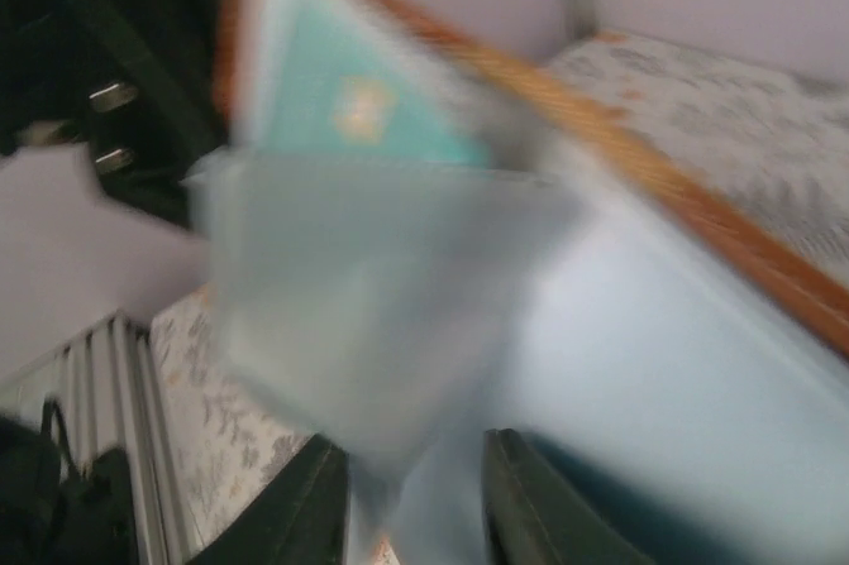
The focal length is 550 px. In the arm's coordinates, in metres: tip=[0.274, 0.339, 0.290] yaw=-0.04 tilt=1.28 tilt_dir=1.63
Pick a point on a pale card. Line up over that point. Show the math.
Pale card: pixel (367, 300)
Spot straight below the gripper: (423, 459)
Error right in the picture ≈ 0.000 m
Error up in the picture ≈ 0.014 m
Picture right, in the arm's axes = (cos(yaw), sin(yaw)) = (cos(-0.04), sin(-0.04)) = (0.999, -0.040)
Picture up, in the arm's axes = (-sin(yaw), cos(yaw)) = (0.040, 0.999)
Move = error right × picture right + error up × picture up = 0.000 × (0.999, -0.040) + 0.014 × (0.040, 0.999) = (0.001, 0.014) m
Goal = tip + move = (0.274, 0.339) + (0.001, 0.014) = (0.275, 0.353) m
Length of the move = √(0.001² + 0.014²) = 0.014 m
Lined up already (within 0.02 m)? 0.014 < 0.02, so yes
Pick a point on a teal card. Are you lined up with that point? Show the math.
Teal card: pixel (361, 97)
Spot straight below the gripper: (423, 459)
Error right in the picture ≈ 0.004 m
Error up in the picture ≈ 0.043 m
Picture right, in the arm's axes = (cos(yaw), sin(yaw)) = (cos(-0.04), sin(-0.04)) = (0.999, -0.040)
Picture up, in the arm's axes = (-sin(yaw), cos(yaw)) = (0.040, 0.999)
Move = error right × picture right + error up × picture up = 0.004 × (0.999, -0.040) + 0.043 × (0.040, 0.999) = (0.006, 0.043) m
Goal = tip + move = (0.274, 0.339) + (0.006, 0.043) = (0.280, 0.382) m
Length of the move = √(0.006² + 0.043²) = 0.043 m
Lined up (within 0.02 m)? 0.043 ≥ 0.02, so no
